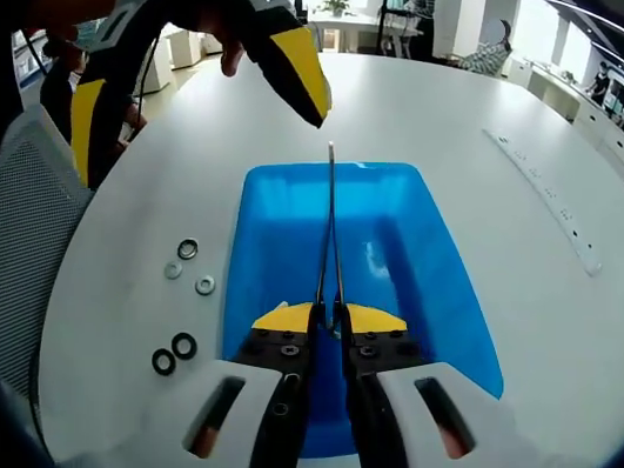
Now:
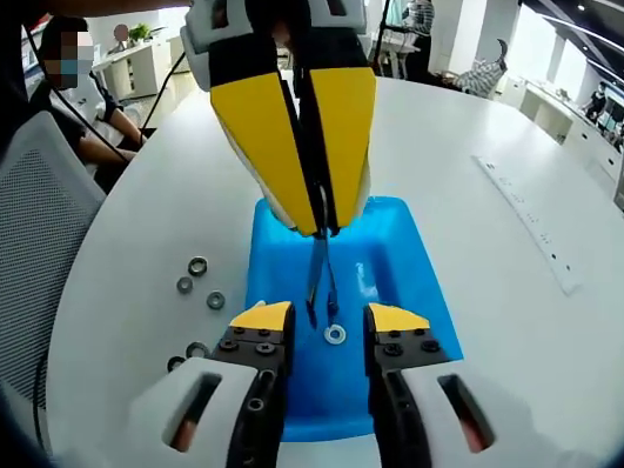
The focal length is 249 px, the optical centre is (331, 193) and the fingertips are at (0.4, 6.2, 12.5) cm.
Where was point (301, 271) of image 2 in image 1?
[300, 250]
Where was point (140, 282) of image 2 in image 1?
[129, 270]
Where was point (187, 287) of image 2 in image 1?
[176, 273]
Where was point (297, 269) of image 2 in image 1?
[296, 249]
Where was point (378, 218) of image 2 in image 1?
[387, 187]
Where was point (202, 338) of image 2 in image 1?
[190, 327]
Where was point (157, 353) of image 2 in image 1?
[144, 345]
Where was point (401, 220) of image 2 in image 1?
[412, 189]
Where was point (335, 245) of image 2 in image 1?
[339, 220]
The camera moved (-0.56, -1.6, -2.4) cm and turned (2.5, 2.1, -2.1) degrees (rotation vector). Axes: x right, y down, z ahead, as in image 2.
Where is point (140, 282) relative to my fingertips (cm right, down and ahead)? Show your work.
In image 1: (129, 270)
Lens distortion: too large to triangulate
Depth by eye ≈ 16.3 cm
Right of the camera ≈ -17.1 cm
Down from the camera ≈ 8.0 cm
Offset = (right, down, depth) − fingertips = (-17.1, 8.0, 16.3) − (0.4, 6.2, 12.5) = (-17.5, 1.8, 3.8) cm
Between the fingers? no
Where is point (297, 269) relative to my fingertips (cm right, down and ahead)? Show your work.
In image 1: (296, 249)
Lens distortion: small
Without the rotation = (296, 249) rotated by (-2.5, -2.1, 2.1) degrees = (284, 259)
Disparity in x = 284 − 297 = -13 px
Pixels from centre = 284 − 331 = -47 px
Depth = (focal length × move right − pixels from centre × move ahead) / disparity = (249 × (-0.56) − (-47) × (-2.4)) / (-13) = (-139.44 − 112.8) / (-13) = -252.24 / (-13) = 19.4 cm
Right of the camera ≈ -2.8 cm
Down from the camera ≈ 6.2 cm
Offset = (right, down, depth) − fingertips = (-2.8, 6.2, 19.4) − (0.4, 6.2, 12.5) = (-3.2, 0.0, 6.9) cm
Between the fingers? no
